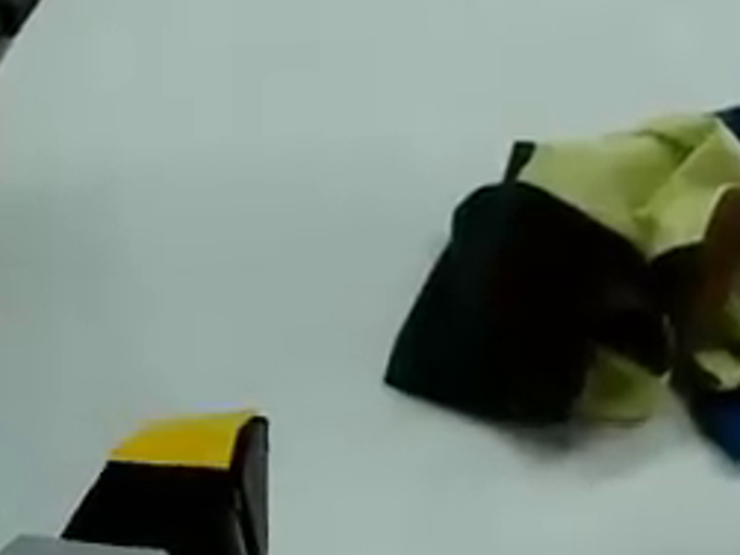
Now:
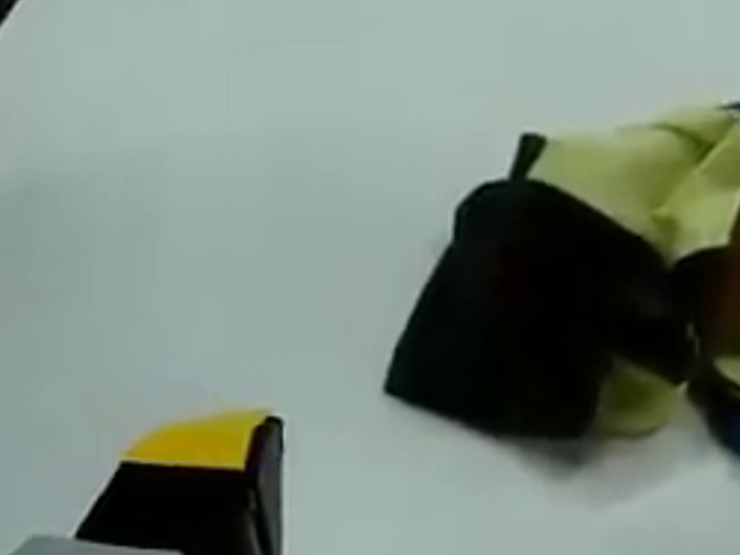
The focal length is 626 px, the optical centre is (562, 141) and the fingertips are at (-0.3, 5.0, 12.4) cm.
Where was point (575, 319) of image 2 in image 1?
[562, 314]
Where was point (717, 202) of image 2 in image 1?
[694, 201]
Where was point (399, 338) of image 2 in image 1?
[398, 333]
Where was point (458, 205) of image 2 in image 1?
[456, 207]
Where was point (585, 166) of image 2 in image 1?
[572, 170]
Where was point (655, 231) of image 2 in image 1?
[635, 230]
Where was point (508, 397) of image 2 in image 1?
[504, 390]
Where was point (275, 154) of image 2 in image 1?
[279, 163]
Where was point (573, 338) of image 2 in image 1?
[561, 332]
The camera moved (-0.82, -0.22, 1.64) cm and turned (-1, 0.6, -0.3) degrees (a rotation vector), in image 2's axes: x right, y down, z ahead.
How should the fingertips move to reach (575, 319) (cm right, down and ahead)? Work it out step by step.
Same point in image 1: (562, 314)
Lens distortion: too large to triangulate
Depth by eye ≈ 21.8 cm
Right of the camera ≈ 0.5 cm
Down from the camera ≈ 6.4 cm
Offset = (right, down, depth) − fingertips = (0.5, 6.4, 21.8) − (-0.3, 5.0, 12.4) = (0.8, 1.4, 9.4) cm
Between the fingers? no
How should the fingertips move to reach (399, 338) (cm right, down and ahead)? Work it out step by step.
Same point in image 1: (398, 333)
Lens distortion: significant, but it mostly cancels in the depth
With the camera's turn undone = (398, 333) rotated by (1, -0.6, 0.3) degrees = (391, 321)
Parallax in y = 321 − 338 = -17 px
Pixels from centre = 321 − 141 = 180 px
Depth = (focal length × move down − pixels from centre × move ahead) ÷ parallax = (626 × (-0.22) − 180 × 1.64) ÷ (-17) = (-137.72 − 295.2) ÷ (-17) = -432.92 ÷ (-17) = 25.5 cm
Right of the camera ≈ -7.0 cm
Down from the camera ≈ 8.5 cm
Offset = (right, down, depth) − fingertips = (-7.0, 8.5, 25.5) − (-0.3, 5.0, 12.4) = (-6.7, 3.5, 13.1) cm
Between the fingers? no
